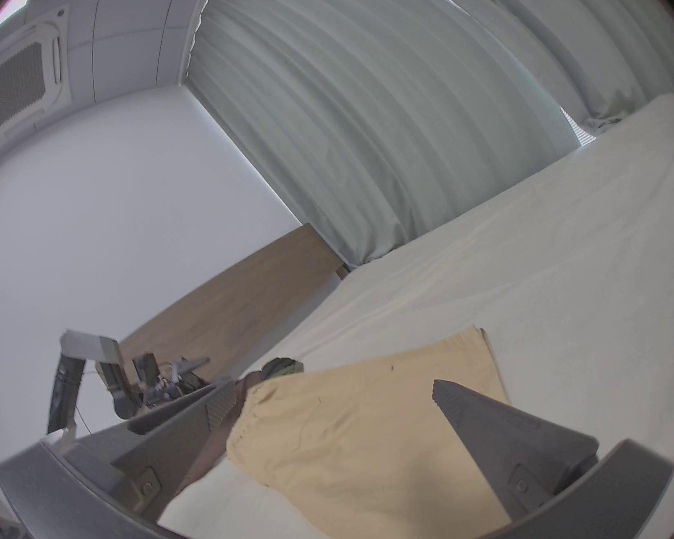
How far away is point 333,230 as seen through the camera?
1424 millimetres

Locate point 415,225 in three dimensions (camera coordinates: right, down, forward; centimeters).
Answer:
(42.2, -23.8, 108.8)

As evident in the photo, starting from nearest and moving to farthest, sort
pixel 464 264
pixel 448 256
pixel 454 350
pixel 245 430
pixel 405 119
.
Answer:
1. pixel 454 350
2. pixel 245 430
3. pixel 464 264
4. pixel 448 256
5. pixel 405 119

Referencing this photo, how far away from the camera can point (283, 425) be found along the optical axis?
309mm

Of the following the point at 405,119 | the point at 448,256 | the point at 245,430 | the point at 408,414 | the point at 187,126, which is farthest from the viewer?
the point at 187,126

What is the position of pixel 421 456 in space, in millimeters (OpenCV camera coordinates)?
(79, 170, 146)

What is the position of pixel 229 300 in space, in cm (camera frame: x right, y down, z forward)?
(-55.7, 15.5, 101.7)

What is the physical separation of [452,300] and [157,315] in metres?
1.161

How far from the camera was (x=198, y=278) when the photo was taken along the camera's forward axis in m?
1.017

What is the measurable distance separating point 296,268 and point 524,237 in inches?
45.01

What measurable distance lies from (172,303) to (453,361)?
3.885ft

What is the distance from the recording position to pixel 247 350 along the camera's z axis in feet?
3.148

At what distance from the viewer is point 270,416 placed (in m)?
0.345

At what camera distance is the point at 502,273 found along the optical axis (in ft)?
1.052

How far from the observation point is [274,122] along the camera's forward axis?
1.183m

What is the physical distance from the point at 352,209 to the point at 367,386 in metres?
1.093

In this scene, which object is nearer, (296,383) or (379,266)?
(296,383)

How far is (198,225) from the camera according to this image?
1123 millimetres

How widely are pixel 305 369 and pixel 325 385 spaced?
0.619 feet

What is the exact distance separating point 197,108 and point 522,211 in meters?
2.358

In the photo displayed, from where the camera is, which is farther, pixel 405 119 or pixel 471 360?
pixel 405 119

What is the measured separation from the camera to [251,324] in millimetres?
1023

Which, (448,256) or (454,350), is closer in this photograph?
(454,350)
